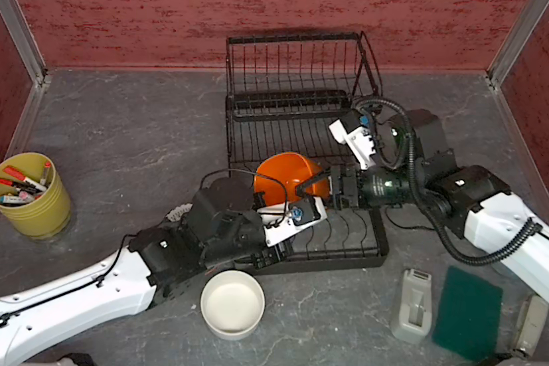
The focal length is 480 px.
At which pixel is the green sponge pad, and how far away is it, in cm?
(468, 317), 85.2 cm
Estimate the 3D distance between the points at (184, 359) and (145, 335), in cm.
7.9
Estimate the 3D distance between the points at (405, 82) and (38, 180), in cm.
88.6
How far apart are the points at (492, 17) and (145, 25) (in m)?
0.833
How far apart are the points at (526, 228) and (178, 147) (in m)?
0.742
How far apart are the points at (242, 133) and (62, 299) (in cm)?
64.3
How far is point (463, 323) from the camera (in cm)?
84.2
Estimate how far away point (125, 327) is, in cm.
83.8
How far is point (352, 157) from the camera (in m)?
0.711
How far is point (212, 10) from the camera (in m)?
1.122
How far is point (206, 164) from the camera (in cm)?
105.8
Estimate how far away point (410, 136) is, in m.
0.612
